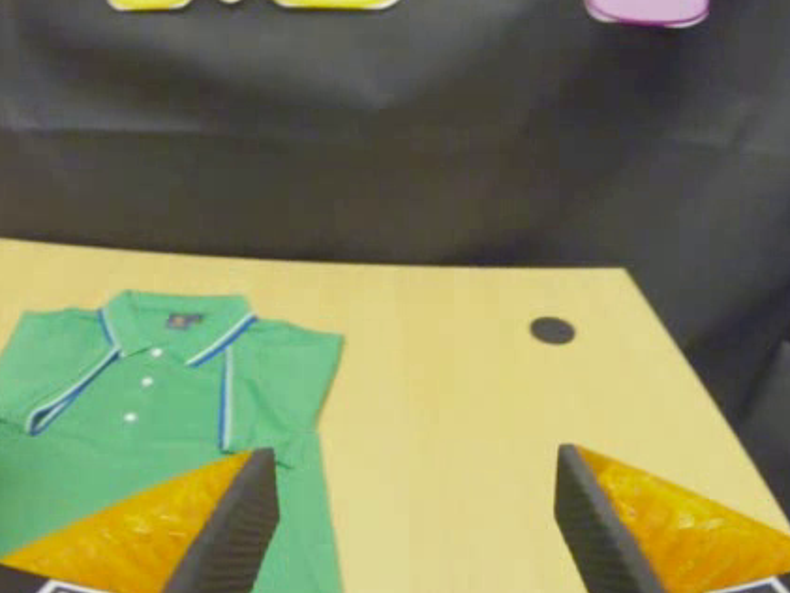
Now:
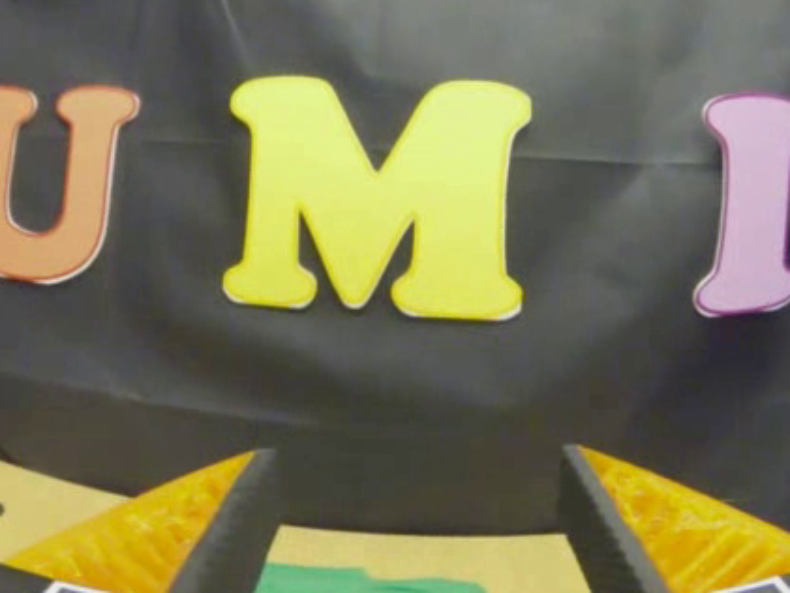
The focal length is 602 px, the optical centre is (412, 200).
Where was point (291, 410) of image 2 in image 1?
[178, 116]
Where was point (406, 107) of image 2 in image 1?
out of view
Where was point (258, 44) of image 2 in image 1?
out of view
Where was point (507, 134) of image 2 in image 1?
out of view
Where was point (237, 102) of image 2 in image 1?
out of view
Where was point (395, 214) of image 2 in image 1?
out of view
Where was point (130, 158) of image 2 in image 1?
out of view
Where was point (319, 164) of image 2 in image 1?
out of view
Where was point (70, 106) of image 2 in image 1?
out of view
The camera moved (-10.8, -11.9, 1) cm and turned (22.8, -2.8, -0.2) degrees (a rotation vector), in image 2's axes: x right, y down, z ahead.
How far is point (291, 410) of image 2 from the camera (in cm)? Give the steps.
Same point in image 1: (178, 116)
Lens distortion: too large to triangulate
Depth ≈ 68.3 cm
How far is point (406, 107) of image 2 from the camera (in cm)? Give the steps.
Same point in image 1: out of view, so can't triangulate
Depth ≈ 70.3 cm
